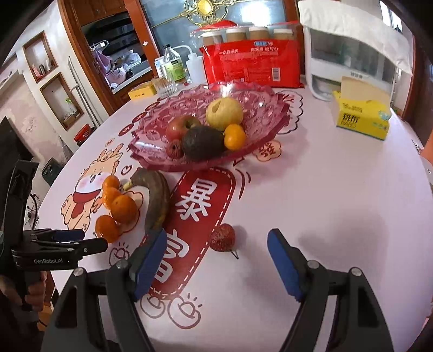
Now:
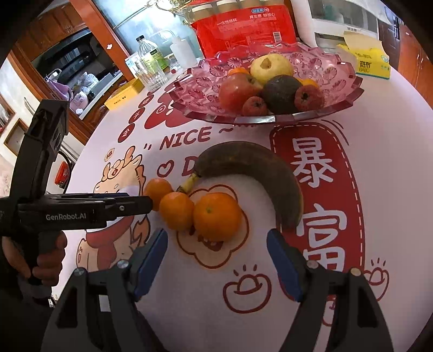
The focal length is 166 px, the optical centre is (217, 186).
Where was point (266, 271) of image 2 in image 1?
[130, 251]
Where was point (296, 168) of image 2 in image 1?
[181, 200]
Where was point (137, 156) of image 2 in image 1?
[120, 152]
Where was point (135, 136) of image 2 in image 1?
[128, 136]
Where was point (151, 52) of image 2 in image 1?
[172, 61]
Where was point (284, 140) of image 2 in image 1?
[191, 178]
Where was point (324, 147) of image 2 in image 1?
[214, 193]
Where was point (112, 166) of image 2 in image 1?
[106, 152]
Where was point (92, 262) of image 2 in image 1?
[69, 211]
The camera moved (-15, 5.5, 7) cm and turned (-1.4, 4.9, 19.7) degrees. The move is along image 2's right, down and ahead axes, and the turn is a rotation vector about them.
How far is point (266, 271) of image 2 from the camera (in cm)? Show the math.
Match in image 1: (130, 251)
Lens distortion: too large to triangulate
Depth ~ 13.0 cm
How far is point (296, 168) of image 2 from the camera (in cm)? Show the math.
Match in image 1: (181, 200)
Lens distortion: too large to triangulate
Depth ~ 16.6 cm
